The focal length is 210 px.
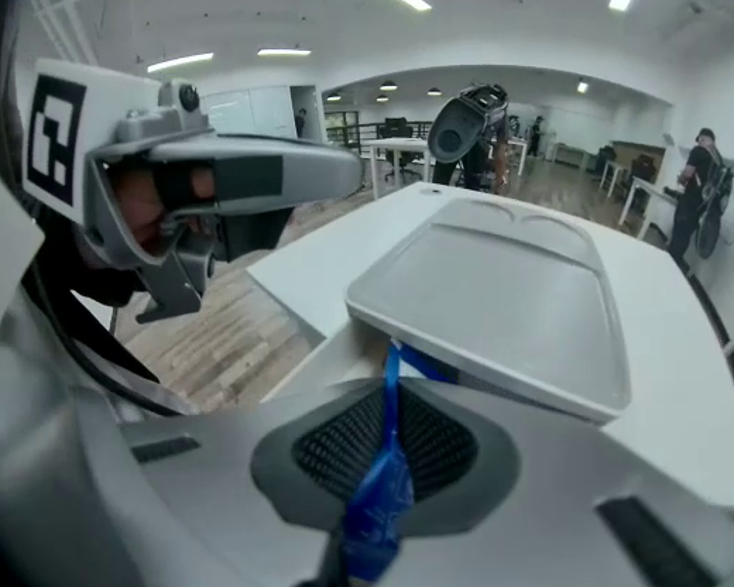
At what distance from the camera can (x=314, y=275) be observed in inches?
12.50

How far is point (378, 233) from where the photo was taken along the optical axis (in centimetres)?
39.4

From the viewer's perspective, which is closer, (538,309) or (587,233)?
(538,309)

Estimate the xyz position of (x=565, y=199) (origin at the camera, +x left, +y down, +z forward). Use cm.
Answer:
(-314.0, -145.2, 234.0)

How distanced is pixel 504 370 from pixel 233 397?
123.4cm

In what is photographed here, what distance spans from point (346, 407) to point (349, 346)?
0.083m

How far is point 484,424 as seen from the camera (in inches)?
2.48

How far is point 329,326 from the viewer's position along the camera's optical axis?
24.2 centimetres

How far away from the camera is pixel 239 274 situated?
172.8 centimetres

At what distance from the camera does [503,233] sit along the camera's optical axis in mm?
183

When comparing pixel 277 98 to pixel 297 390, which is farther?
pixel 277 98

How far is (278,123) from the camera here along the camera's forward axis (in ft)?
13.352

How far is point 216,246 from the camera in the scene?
0.135 m

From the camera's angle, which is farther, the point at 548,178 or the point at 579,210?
the point at 548,178

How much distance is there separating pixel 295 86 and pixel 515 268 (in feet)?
21.131

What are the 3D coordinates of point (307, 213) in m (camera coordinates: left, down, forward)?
(0.782, -1.001, 2.584)

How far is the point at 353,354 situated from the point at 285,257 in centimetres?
25.8

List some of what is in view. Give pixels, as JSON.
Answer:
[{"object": "packet", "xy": [377, 493]}]
